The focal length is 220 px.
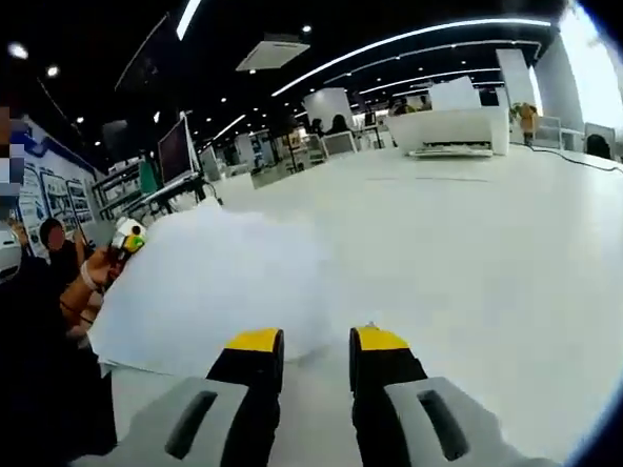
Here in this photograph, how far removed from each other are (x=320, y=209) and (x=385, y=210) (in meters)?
0.121

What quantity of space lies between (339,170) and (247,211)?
35.9 cm

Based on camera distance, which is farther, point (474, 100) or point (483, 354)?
point (474, 100)

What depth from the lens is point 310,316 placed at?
0.158 meters

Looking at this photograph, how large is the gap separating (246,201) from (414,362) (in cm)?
66.2

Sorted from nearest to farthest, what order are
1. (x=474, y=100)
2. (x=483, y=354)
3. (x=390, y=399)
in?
(x=390, y=399), (x=483, y=354), (x=474, y=100)

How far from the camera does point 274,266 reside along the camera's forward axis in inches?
9.53

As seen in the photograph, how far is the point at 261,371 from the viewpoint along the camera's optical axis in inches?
2.82

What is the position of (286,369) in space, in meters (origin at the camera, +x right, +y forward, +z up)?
(-0.015, 0.117, -0.083)

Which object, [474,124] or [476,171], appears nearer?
[476,171]

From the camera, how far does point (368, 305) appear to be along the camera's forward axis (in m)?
0.151

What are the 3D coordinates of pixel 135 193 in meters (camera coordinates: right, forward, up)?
(-3.738, 3.560, 0.834)

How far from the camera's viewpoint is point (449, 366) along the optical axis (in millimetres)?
85

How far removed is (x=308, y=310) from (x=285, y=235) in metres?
0.169

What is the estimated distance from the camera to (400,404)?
0.050m

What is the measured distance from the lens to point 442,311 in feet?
0.398

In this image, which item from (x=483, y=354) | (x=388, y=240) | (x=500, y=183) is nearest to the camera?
(x=483, y=354)

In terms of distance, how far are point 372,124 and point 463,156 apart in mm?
3197

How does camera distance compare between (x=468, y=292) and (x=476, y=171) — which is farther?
(x=476, y=171)

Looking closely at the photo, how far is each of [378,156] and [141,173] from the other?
1.547 m

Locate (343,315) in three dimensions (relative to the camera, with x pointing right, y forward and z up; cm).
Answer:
(2.3, 15.0, -5.8)

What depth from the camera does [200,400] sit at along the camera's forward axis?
0.172 feet

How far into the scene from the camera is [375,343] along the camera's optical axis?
8.6 cm
